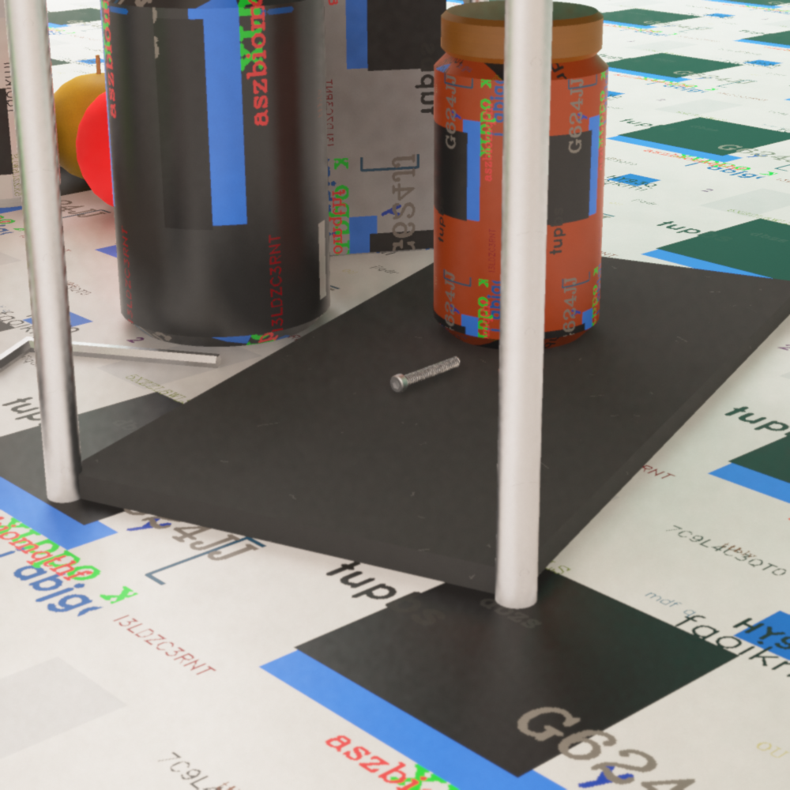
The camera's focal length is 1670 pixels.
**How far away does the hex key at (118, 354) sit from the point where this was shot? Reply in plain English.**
About 0.637 m.

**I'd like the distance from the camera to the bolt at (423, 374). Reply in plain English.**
0.587 m from the camera.

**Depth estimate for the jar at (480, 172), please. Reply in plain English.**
Close to 0.596 m.

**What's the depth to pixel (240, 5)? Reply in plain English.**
0.604 m from the camera.

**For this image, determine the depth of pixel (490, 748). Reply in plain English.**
The depth is 0.385 m.

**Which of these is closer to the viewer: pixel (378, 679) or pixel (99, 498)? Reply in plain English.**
It's pixel (378, 679).

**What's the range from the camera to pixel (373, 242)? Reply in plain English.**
0.774 m from the camera.

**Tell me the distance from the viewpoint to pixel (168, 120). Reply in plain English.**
About 0.618 m from the camera.

